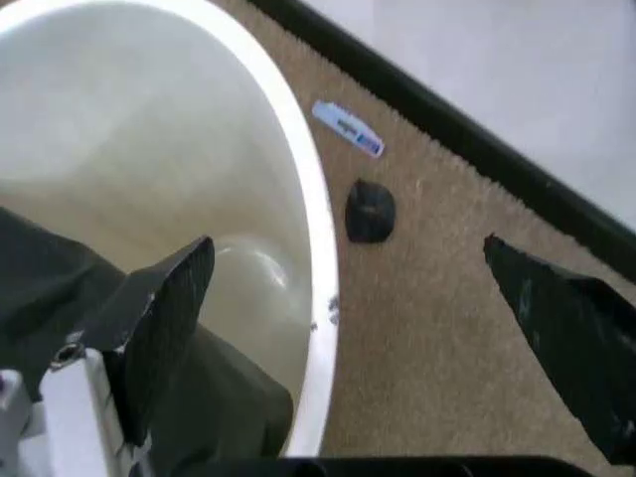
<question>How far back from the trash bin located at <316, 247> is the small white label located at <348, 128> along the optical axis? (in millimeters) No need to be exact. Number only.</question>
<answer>293</answer>
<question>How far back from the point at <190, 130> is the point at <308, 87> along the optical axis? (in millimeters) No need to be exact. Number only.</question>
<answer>211</answer>
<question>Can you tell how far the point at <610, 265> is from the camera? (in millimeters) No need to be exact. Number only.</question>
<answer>359</answer>
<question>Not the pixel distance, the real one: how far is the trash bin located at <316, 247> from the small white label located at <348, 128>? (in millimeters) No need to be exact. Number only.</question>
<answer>317</answer>
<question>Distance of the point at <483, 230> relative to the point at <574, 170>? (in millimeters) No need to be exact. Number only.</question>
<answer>97</answer>
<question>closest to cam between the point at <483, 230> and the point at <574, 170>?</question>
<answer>point at <574, 170></answer>
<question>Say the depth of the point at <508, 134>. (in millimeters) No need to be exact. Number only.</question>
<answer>343</answer>
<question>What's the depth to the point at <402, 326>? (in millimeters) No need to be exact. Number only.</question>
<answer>372</answer>
